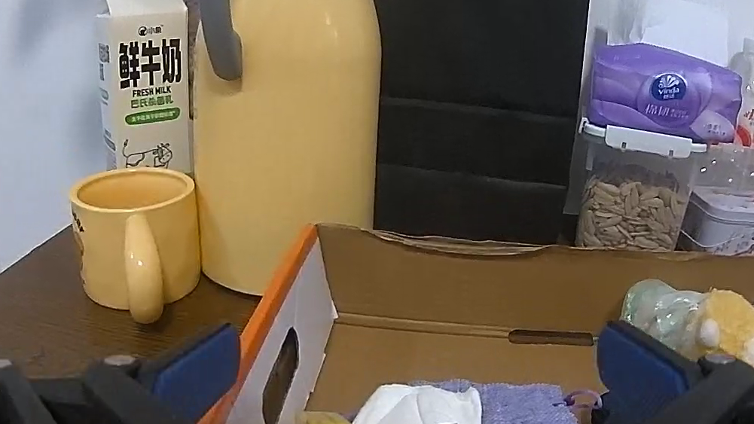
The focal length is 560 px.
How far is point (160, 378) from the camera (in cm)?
9.9
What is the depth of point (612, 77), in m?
0.455
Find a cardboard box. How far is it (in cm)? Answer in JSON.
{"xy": [358, 310], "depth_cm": 36.1}
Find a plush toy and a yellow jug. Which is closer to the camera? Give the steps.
Plush toy: pixel (727, 324), depth ≈ 24.6 cm
Yellow jug: pixel (288, 59), depth ≈ 34.2 cm
Depths: 24.6 < 34.2
Closer to the camera: plush toy
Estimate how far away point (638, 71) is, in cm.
44.7
